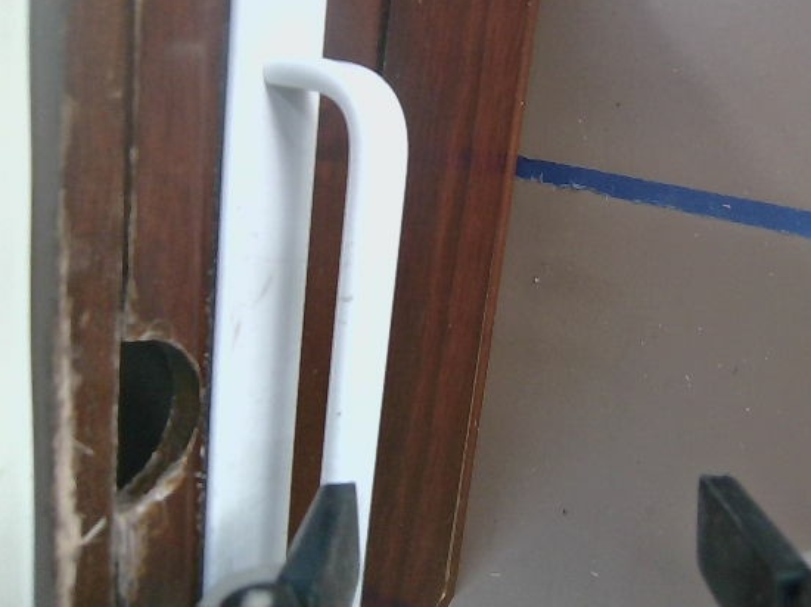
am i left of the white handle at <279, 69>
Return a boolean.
False
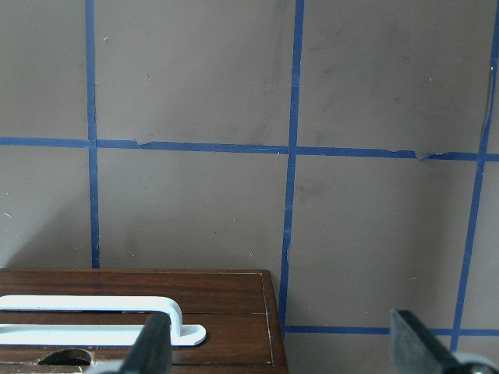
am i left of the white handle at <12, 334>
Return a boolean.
False
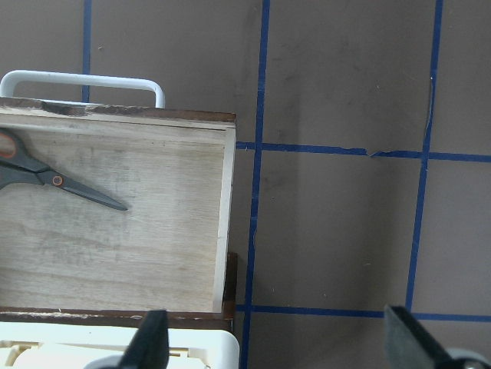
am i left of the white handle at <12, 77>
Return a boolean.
False
